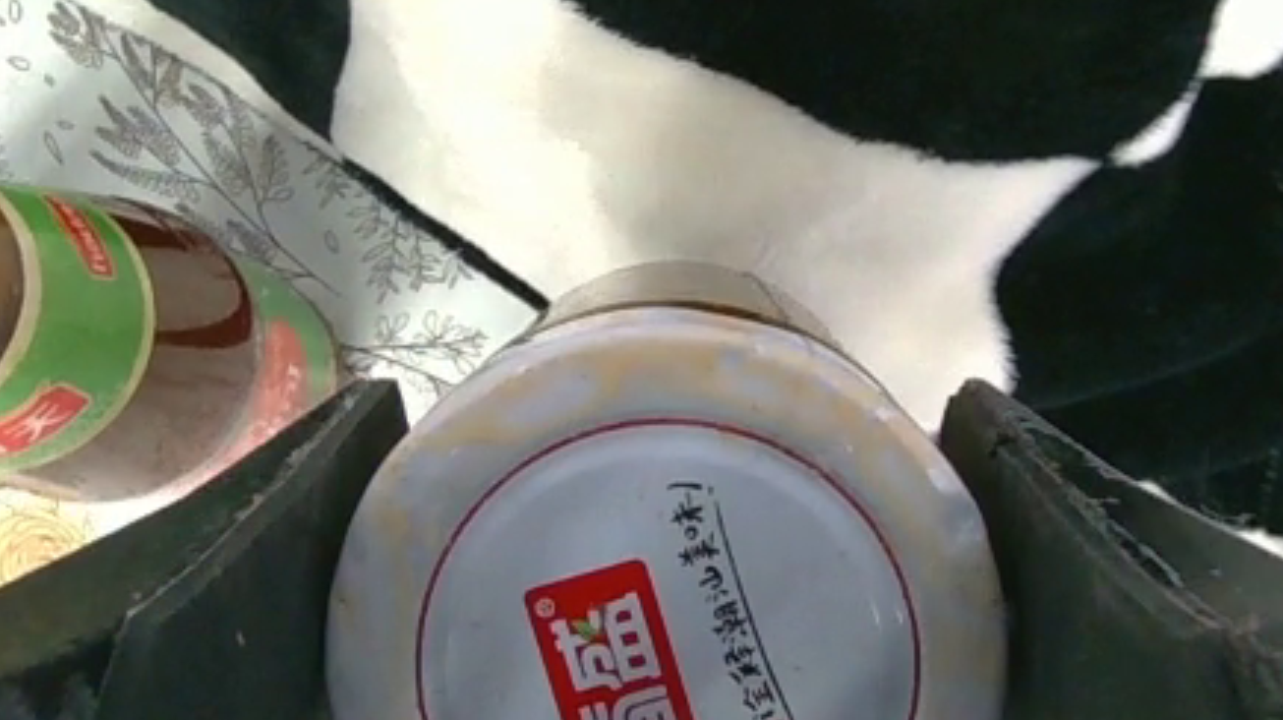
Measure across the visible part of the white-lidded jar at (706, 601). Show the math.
Real size ≈ 5.7 cm
Endpoints: (334, 601), (1001, 601)
Size in pixels = 1001 − 334 = 667 px
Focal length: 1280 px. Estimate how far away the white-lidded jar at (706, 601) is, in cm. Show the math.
Distance from the camera = focal length × real size ÷ size in pixels = 1280 × 5.7 ÷ 667 = 10.9 cm
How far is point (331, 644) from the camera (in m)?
0.110
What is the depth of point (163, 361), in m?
0.193
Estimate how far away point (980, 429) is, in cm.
12.8
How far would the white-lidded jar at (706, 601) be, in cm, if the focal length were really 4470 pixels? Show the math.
Distance from the camera = focal length × real size ÷ size in pixels = 4470 × 5.7 ÷ 667 = 38.2 cm
